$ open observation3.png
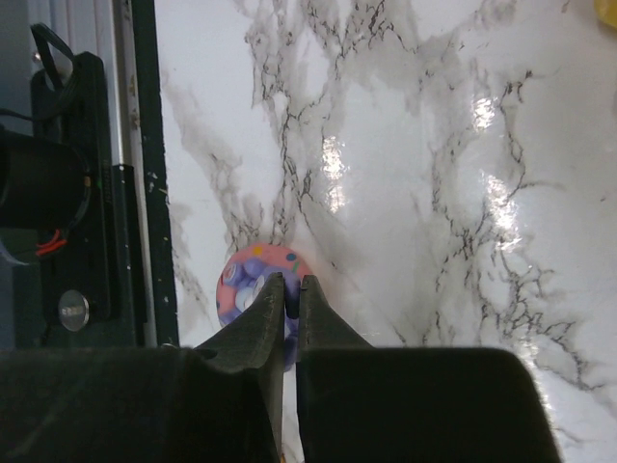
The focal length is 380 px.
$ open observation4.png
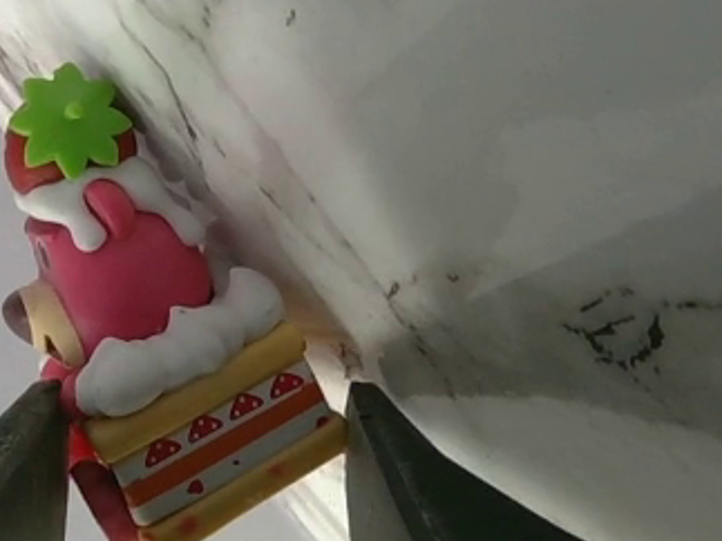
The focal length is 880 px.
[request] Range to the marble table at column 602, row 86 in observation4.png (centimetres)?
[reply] 6.5 cm.
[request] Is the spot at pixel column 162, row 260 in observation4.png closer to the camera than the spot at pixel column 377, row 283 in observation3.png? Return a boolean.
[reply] True
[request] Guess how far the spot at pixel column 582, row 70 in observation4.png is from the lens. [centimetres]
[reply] 6.5 cm.
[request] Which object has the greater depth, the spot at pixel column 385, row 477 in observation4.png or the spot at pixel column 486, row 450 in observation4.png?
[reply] The spot at pixel column 486, row 450 in observation4.png.
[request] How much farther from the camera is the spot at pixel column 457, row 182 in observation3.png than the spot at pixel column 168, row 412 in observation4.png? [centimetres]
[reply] 6.3 cm.
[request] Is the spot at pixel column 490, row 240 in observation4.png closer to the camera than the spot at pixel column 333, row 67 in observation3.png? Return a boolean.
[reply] True
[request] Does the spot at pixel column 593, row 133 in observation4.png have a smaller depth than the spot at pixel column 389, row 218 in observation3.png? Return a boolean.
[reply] True
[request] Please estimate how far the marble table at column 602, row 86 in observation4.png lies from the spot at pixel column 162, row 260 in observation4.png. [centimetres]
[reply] 8.5 cm.
